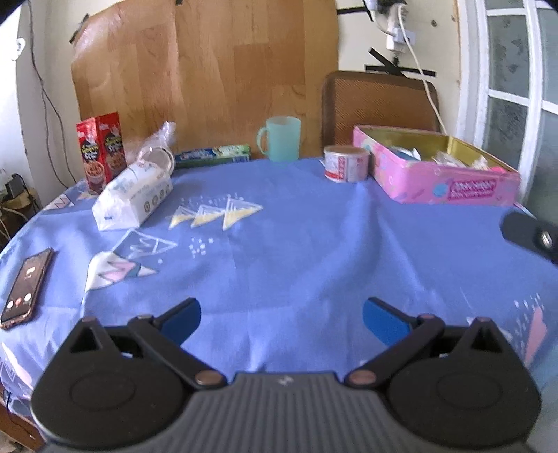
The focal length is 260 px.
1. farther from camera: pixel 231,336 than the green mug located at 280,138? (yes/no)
no
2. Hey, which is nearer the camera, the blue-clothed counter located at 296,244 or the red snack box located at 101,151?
the blue-clothed counter
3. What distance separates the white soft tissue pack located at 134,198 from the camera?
about 33.8 cm
